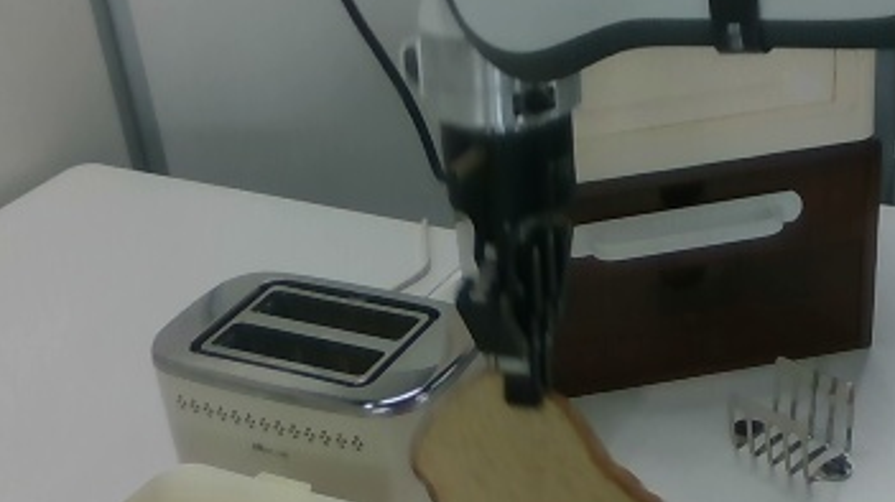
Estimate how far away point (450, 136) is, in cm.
85.5
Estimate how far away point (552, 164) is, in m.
0.855
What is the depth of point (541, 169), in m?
0.851
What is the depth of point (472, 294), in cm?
85.6
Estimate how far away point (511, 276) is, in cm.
88.1
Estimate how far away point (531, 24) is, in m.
0.684
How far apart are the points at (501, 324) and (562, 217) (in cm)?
10.8
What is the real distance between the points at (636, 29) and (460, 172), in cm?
20.8
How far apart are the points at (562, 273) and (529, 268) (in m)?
0.065
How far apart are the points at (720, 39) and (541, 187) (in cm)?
21.2
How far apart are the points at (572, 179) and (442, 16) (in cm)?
12.1
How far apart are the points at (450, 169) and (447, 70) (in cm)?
6.4
